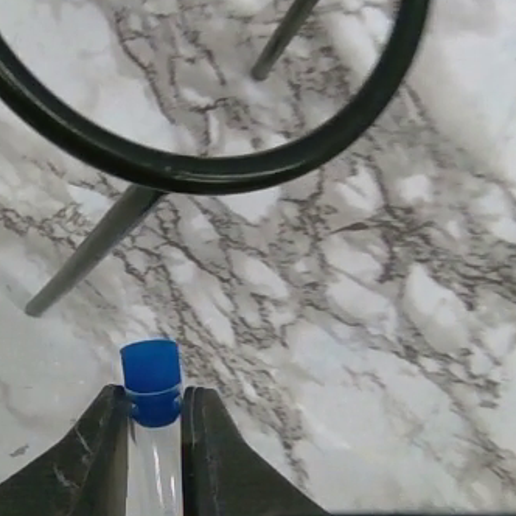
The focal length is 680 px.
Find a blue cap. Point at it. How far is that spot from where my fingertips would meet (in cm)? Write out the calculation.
Where the fingertips would meet: at (161, 402), depth ≈ 14.9 cm
Blue cap: at (153, 378), depth ≈ 14.0 cm
Forward = object depth − fingertip depth = 14.0 − 14.9 = -0.9 cm
Right of the fingertips ≈ -0.1 cm
Down from the fingertips ≈ -0.6 cm
Distance = √(forward² + right² + down²) = √((-0.9)² + (-0.1)² + (-0.6)²) = 1.1 cm
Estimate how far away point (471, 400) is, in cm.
27.0
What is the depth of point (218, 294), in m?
0.234
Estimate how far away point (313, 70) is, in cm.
24.1
